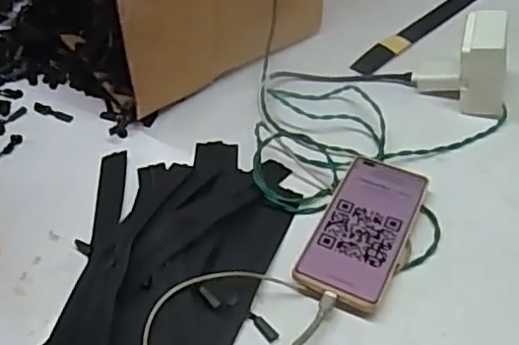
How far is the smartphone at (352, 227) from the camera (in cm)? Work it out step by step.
Edge pixels: (410, 172), (342, 307)
True span parallel to the image plane ≈ 14.1 cm
Span in the image = √((410 - 342)² + (307 - 172)²) = 151 px
Focal length ≈ 620 px
Distance from the camera = focal length · true span / span in the image = 620 · 14.1 / 151 = 57.9 cm
